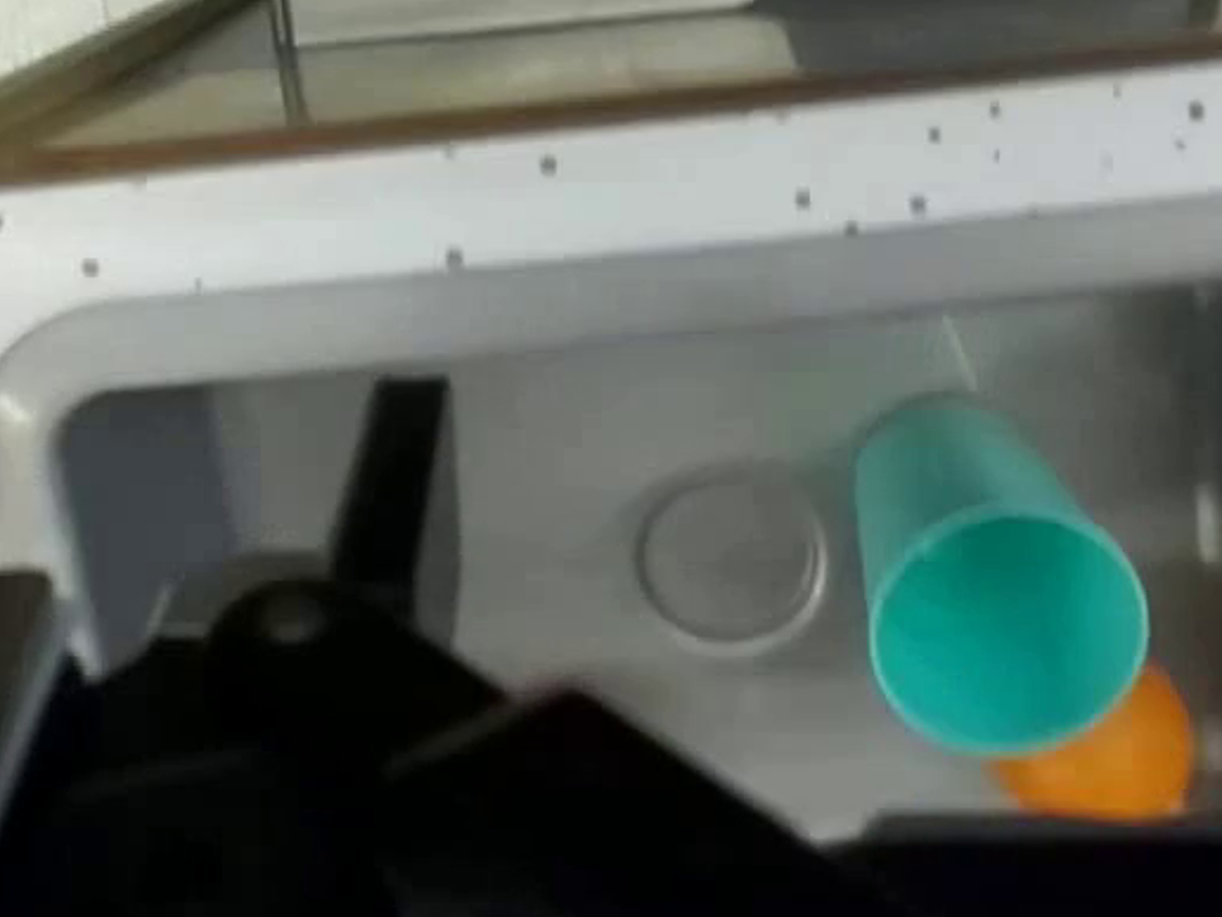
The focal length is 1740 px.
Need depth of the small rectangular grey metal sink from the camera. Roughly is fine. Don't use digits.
Two hundred eighty-nine millimetres.

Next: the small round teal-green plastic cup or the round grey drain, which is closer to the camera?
The small round teal-green plastic cup.

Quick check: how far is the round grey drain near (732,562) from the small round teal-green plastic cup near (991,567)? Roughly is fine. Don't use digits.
Seventy-one millimetres.

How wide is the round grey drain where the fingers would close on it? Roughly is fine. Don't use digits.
Forty-three millimetres.

